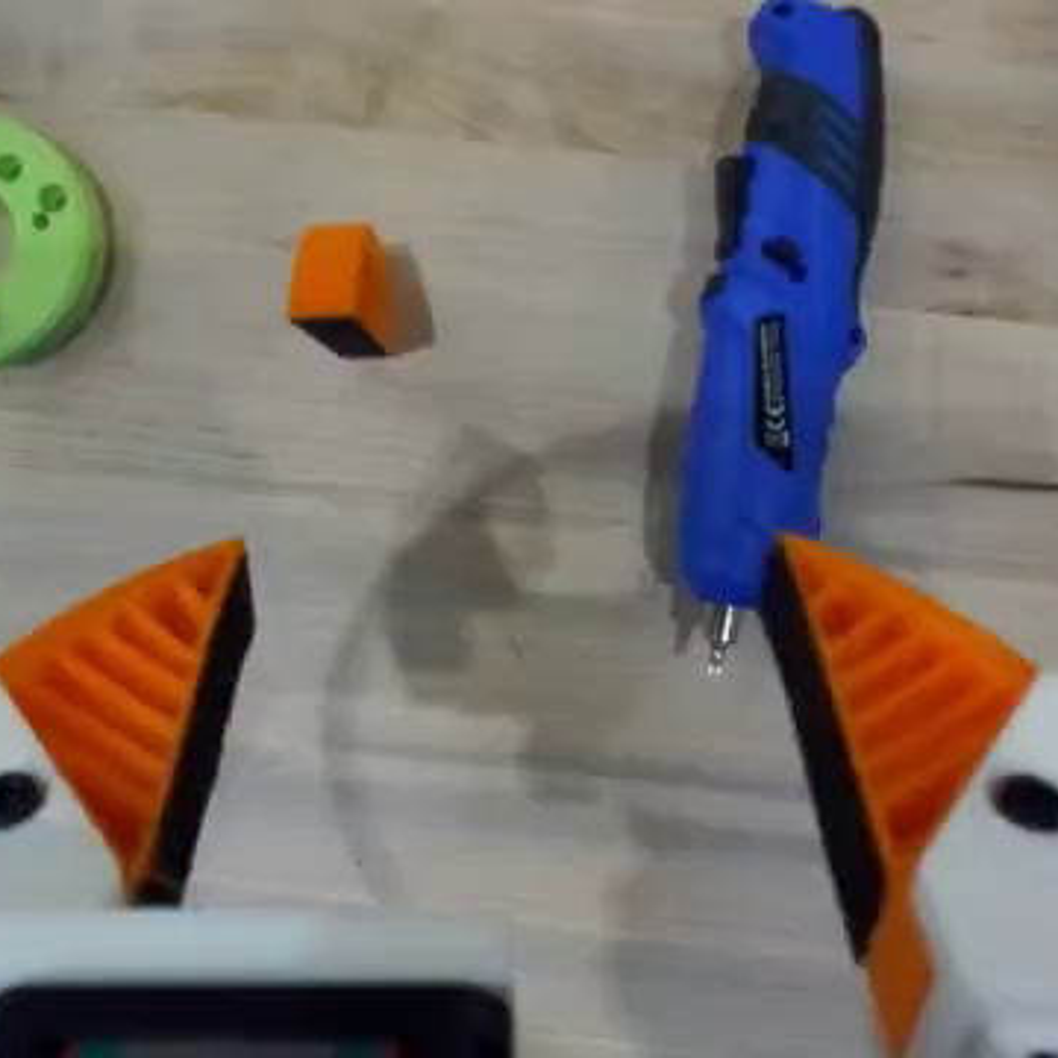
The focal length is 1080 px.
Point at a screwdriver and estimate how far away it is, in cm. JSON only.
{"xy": [774, 310], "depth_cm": 34.8}
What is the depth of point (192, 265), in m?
0.40
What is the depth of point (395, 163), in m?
0.39
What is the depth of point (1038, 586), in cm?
38.7
